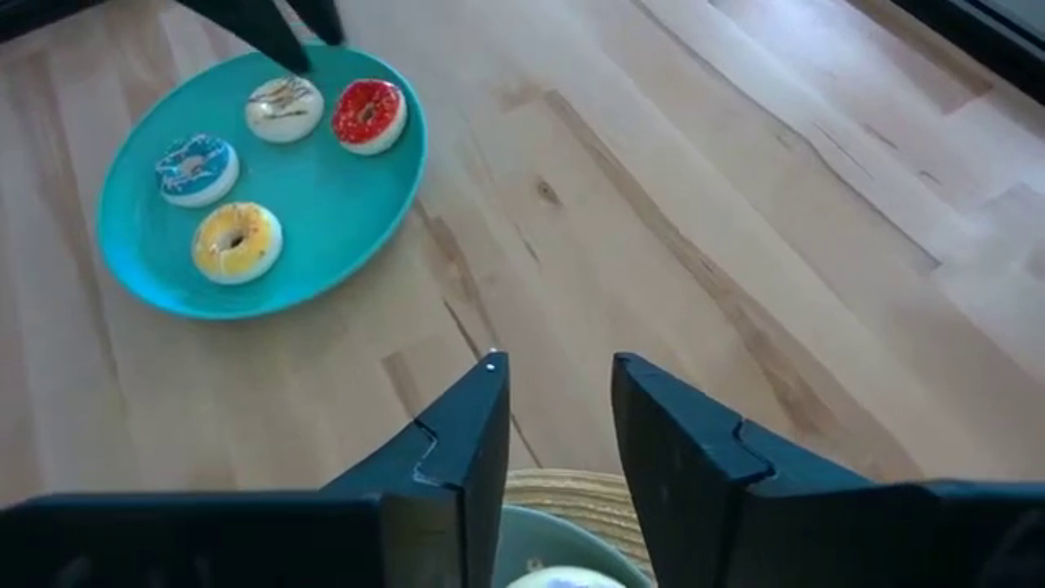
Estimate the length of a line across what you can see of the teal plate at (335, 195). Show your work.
True span ≈ 19.6 cm
Opposite edges: (105, 261), (418, 104)
Span in pixels = √((418 - 105)² + (261 - 104)²) = 350 px
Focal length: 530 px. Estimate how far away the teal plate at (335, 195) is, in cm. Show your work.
Distance from the camera = focal length × true span / span in pixels = 530 × 19.6 / 350 = 29.7 cm
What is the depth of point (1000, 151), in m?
0.305
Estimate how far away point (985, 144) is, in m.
0.307
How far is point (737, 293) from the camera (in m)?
0.280
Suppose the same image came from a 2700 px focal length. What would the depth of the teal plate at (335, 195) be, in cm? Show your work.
Distance from the camera = focal length × true span / span in pixels = 2700 × 19.6 / 350 = 151.2 cm
